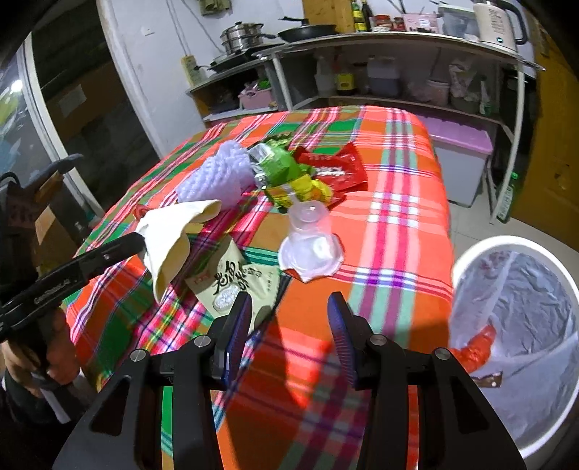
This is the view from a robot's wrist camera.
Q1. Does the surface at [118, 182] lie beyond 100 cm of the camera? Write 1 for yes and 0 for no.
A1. 1

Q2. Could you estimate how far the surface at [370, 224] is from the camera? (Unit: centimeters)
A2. 16.9

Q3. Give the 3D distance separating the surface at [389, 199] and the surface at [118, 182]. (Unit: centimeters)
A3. 248.7

